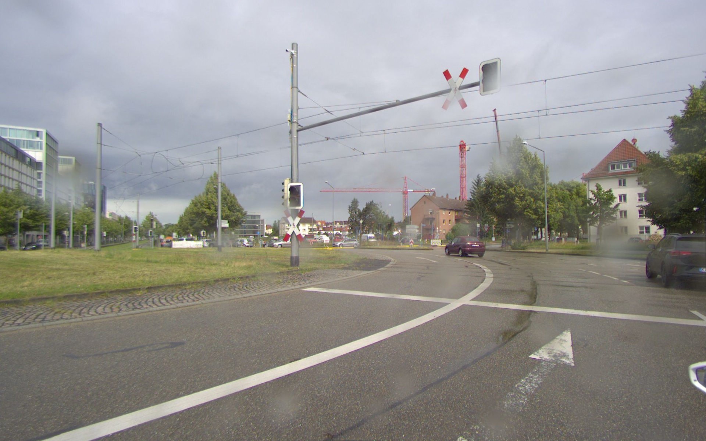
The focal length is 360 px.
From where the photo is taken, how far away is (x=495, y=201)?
1655 inches

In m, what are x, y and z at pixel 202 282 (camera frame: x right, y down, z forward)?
(-4.01, 1.50, 9.51)

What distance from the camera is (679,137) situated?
23.0 metres

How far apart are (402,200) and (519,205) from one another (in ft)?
49.1

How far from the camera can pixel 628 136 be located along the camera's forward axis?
69.5 m

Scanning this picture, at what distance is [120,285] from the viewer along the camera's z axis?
331 inches

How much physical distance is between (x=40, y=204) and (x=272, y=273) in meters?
91.2

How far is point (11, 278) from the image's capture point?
946 centimetres

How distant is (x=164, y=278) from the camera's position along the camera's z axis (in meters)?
9.29

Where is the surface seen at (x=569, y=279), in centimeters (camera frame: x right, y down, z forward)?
(701, 176, 1187)

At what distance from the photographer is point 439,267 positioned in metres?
15.2

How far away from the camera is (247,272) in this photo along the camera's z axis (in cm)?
1099

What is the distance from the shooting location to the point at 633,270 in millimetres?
10474

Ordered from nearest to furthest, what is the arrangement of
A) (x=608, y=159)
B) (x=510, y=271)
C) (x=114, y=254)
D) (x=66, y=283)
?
(x=66, y=283), (x=510, y=271), (x=114, y=254), (x=608, y=159)

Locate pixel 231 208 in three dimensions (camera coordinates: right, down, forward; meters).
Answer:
(-26.31, -2.95, 76.33)

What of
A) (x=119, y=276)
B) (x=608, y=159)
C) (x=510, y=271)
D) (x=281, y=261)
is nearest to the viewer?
(x=119, y=276)

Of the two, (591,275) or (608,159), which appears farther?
(608,159)

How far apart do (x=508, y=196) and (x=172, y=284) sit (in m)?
36.1

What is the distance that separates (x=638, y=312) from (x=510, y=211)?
126 feet

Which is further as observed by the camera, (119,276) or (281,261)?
(281,261)

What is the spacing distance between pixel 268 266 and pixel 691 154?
78.0ft

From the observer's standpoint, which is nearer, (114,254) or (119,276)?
(119,276)

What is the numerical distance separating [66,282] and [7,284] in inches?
52.8
